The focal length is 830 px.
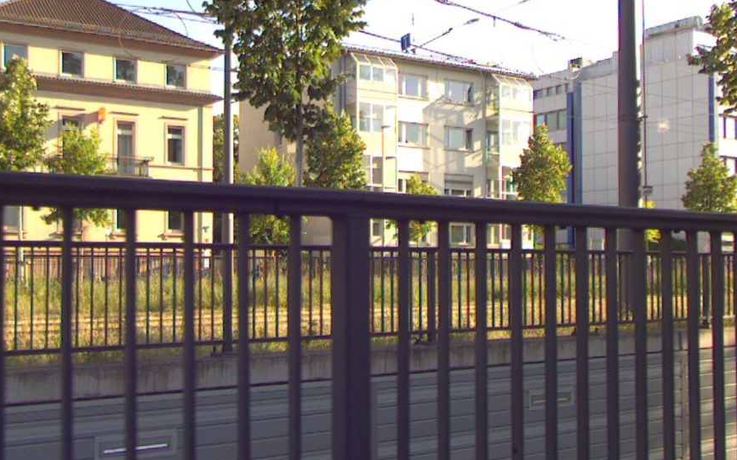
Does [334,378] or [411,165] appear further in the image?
[411,165]

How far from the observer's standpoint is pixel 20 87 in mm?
20927

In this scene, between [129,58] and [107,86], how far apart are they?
205 centimetres

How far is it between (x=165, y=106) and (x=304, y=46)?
35.5 metres

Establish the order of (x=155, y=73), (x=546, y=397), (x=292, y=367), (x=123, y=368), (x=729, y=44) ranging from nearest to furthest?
(x=123, y=368) → (x=292, y=367) → (x=546, y=397) → (x=729, y=44) → (x=155, y=73)

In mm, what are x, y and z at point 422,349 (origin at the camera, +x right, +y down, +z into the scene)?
(544, 1202, 8779)

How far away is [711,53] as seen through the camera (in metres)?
15.5

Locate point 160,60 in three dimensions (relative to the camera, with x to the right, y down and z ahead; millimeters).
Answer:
(-11128, -8723, 43444)

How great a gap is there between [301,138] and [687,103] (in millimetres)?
69260

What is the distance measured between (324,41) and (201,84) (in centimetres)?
3654

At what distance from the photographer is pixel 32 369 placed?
6.27m

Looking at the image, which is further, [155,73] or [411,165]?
[411,165]

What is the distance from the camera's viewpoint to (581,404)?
10.3m

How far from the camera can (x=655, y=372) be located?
11004 mm

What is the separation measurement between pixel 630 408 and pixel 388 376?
3.89 m

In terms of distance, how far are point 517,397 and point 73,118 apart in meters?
36.0

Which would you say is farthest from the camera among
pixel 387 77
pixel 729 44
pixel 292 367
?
pixel 387 77

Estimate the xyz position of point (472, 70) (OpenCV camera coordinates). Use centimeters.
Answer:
(685, -1027, 5674)

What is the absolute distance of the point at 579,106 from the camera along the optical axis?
8201cm

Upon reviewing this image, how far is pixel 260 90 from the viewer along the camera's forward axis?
9.61 metres

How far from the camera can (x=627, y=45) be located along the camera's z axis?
13.4 m

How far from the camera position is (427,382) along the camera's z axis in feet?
28.7

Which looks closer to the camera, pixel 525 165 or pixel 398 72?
pixel 525 165
